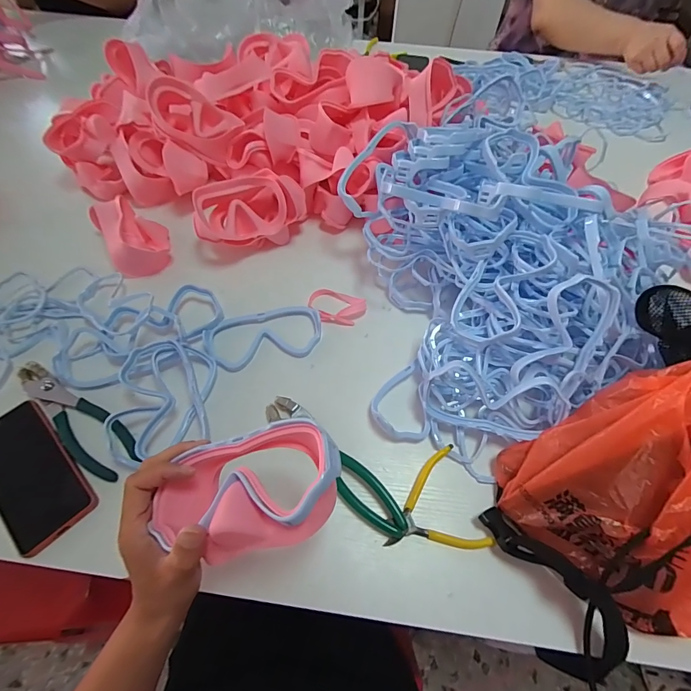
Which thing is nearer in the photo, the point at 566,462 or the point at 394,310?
the point at 566,462

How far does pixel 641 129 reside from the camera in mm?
798

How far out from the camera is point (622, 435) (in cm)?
34.2

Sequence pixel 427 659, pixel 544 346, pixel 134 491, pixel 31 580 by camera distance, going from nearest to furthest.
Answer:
1. pixel 134 491
2. pixel 544 346
3. pixel 31 580
4. pixel 427 659

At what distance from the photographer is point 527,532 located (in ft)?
1.260

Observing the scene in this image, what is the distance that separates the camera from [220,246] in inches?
21.30

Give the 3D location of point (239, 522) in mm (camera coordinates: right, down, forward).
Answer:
(-73, 121, 257)

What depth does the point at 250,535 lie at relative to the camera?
10.19 inches

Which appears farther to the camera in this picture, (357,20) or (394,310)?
(357,20)

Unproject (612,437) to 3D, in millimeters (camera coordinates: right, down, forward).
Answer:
(247, 85, 346)

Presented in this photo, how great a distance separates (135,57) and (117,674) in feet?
2.968

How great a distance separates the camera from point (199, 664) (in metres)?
0.452

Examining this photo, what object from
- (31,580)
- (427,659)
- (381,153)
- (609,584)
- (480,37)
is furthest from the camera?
(480,37)

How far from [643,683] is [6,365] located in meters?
1.521

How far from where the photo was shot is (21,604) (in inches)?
27.11

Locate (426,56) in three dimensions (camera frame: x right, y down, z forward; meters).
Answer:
(0.209, -0.745, 0.967)

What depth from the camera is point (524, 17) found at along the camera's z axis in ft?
3.734

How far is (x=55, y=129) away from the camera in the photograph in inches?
24.27

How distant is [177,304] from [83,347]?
127mm

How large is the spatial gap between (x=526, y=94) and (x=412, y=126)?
49.3 centimetres

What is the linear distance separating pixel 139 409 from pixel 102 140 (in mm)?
476

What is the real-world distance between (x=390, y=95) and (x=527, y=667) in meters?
1.322

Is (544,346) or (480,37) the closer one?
(544,346)
